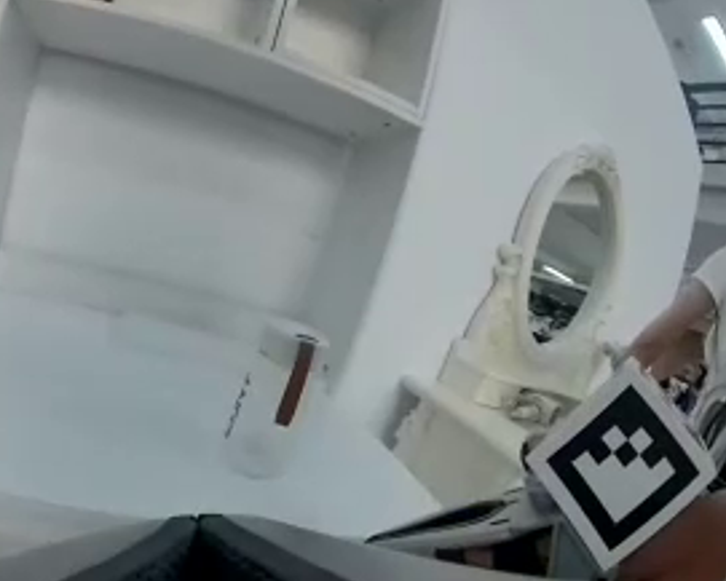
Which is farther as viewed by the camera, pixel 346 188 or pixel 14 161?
pixel 346 188

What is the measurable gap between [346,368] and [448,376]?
1.715 ft

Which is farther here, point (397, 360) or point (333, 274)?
point (397, 360)

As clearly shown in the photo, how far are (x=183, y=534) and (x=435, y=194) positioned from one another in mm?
1082

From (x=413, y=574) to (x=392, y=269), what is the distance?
1.002 m

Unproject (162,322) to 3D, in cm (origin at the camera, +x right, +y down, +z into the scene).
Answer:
(-40.5, 6.4, 76.0)

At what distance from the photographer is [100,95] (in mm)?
635

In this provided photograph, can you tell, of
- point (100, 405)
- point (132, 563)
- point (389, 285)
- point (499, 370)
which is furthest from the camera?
point (499, 370)

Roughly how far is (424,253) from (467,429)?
0.445 m

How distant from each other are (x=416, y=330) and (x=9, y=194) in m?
1.043

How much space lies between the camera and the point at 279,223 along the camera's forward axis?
34.67 inches

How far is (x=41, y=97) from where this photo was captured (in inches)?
22.54

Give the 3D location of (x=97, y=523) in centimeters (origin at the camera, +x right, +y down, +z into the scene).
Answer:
(-19.2, 18.7, 23.6)

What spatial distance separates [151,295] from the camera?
0.750 meters

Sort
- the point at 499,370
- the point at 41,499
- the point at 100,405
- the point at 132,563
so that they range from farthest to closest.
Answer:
the point at 499,370 → the point at 100,405 → the point at 41,499 → the point at 132,563

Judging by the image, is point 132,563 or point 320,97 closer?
point 132,563

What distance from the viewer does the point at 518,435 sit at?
3.279ft

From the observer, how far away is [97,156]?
2.144 ft

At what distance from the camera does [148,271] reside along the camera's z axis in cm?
74.7

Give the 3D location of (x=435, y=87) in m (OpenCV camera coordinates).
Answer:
(0.146, -0.358, 0.738)

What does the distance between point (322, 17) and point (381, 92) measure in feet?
1.094

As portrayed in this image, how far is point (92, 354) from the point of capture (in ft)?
1.583

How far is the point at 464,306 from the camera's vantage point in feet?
4.048
